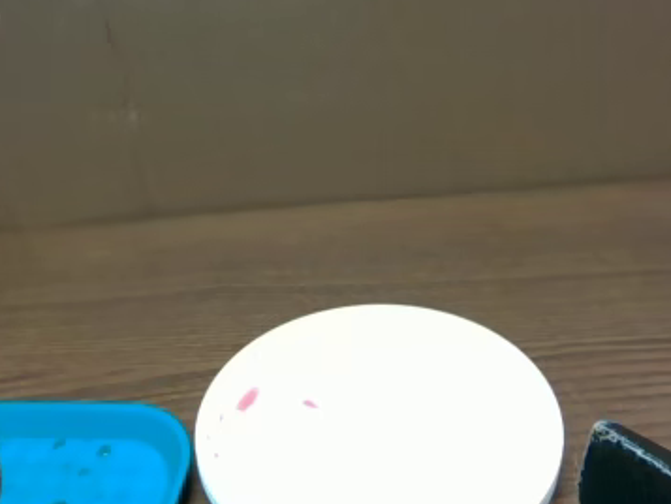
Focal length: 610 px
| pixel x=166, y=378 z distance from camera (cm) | 39.5 |
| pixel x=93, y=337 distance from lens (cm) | 44.2 |
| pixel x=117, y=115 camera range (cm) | 56.9 |
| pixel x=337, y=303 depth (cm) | 45.9 |
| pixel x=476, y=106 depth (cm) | 57.0 |
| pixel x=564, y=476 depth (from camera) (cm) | 31.0 |
